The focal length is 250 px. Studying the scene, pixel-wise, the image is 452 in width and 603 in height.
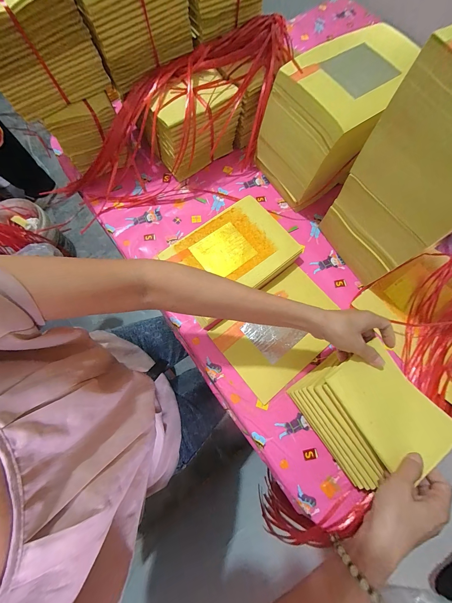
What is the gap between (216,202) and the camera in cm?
55.1

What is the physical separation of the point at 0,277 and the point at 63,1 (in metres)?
0.426

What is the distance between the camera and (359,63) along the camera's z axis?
0.414 meters

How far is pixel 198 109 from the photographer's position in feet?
1.476

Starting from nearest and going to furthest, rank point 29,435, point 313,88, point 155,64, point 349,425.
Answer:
point 29,435
point 349,425
point 313,88
point 155,64

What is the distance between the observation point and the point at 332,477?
0.400 m

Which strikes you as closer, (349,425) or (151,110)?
(349,425)

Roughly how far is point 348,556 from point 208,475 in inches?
35.34

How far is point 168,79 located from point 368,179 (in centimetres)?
39.0

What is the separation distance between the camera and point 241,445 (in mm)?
1114

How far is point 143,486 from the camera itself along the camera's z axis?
0.338m

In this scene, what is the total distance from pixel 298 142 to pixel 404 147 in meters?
0.187

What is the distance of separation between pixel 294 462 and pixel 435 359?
312 millimetres

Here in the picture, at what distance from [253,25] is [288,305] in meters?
0.556

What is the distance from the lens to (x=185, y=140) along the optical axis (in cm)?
47.7

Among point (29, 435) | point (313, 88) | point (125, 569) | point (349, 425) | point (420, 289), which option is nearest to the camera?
point (29, 435)

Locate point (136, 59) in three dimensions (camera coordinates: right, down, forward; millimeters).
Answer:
(-153, -412, 425)

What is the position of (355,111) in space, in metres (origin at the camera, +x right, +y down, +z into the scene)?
(0.194, -0.286, 0.375)

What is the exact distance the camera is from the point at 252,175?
570 mm

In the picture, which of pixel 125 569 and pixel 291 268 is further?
pixel 291 268

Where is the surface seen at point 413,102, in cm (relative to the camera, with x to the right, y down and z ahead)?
(21.1, -22.3, 28.0)

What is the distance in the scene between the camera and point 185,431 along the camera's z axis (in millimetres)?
543

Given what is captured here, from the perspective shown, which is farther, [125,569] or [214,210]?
[214,210]
